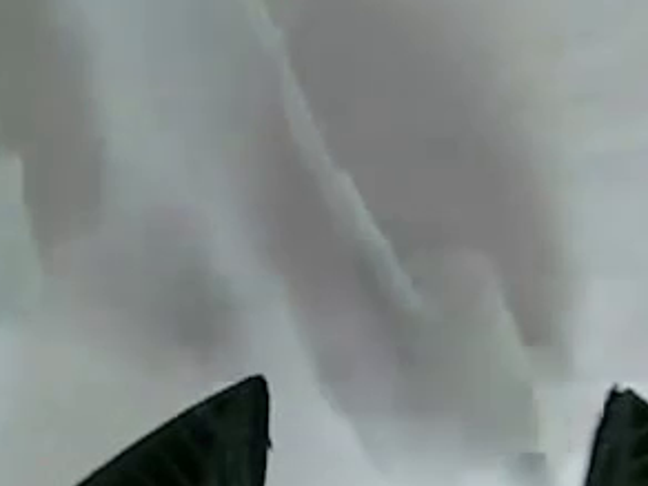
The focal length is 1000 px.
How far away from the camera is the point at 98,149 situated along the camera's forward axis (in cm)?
14.2

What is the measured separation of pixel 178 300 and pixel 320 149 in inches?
1.21

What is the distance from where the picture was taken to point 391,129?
0.457 ft

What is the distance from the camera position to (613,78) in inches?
5.37

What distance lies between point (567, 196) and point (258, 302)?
0.047m

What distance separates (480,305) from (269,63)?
4.6cm

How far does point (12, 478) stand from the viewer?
15.6cm

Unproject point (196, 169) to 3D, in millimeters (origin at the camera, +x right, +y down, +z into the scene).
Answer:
(-18, -10, 142)

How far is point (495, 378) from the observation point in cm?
14.9

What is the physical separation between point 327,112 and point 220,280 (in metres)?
0.029

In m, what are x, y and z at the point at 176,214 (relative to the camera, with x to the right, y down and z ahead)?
(-0.021, -0.004, 0.144)

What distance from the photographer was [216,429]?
0.405 feet

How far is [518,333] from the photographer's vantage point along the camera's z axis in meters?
0.147

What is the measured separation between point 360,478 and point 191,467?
0.043 m

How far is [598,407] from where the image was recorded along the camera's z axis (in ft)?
0.490

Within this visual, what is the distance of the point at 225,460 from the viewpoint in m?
0.120

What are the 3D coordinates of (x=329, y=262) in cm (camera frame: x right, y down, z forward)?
(0.1, 0.3, 14.5)
